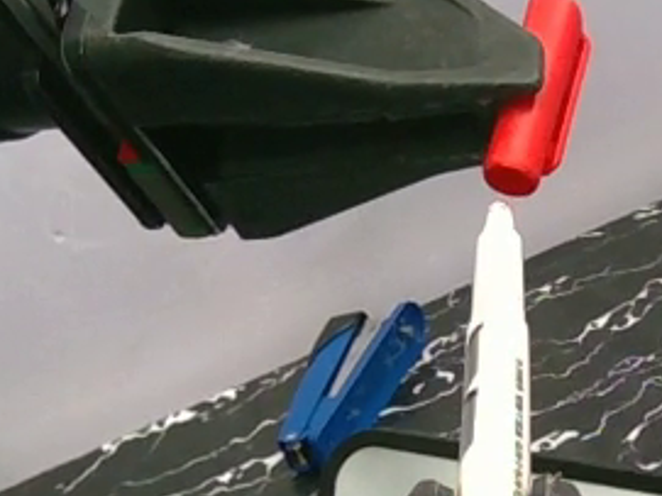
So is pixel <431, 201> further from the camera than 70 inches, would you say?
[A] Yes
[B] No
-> B
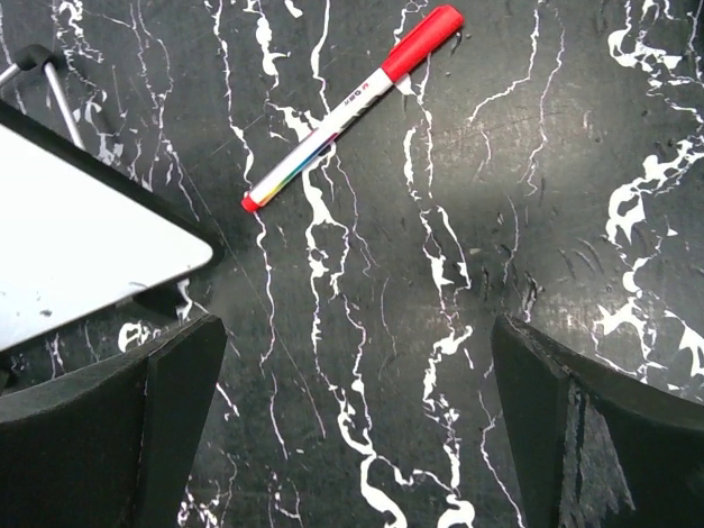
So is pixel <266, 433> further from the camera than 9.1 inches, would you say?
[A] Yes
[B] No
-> A
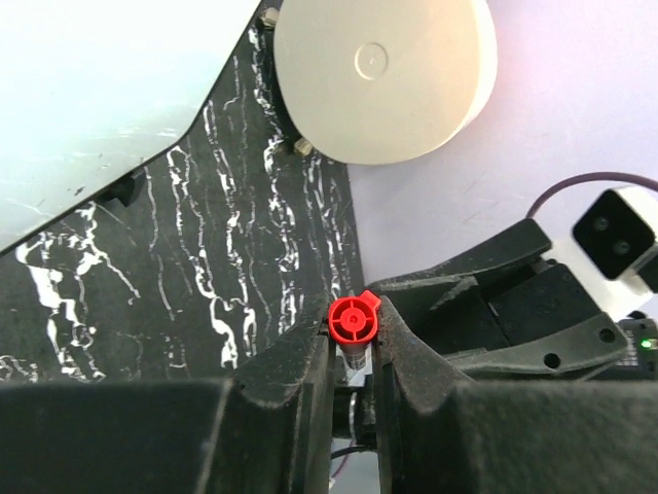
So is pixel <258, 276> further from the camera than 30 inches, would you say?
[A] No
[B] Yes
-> A
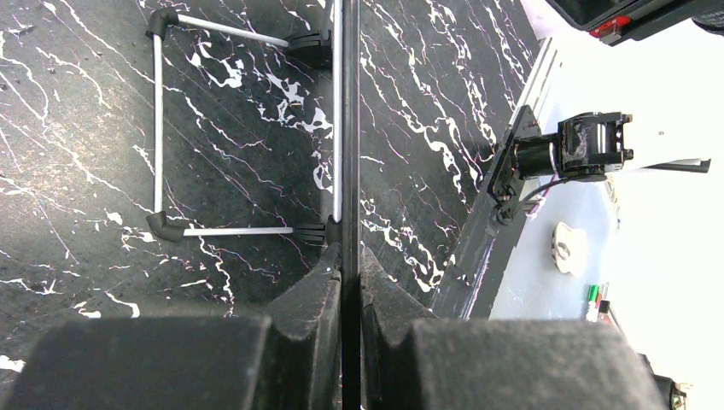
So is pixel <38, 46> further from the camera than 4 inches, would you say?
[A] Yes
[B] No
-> A
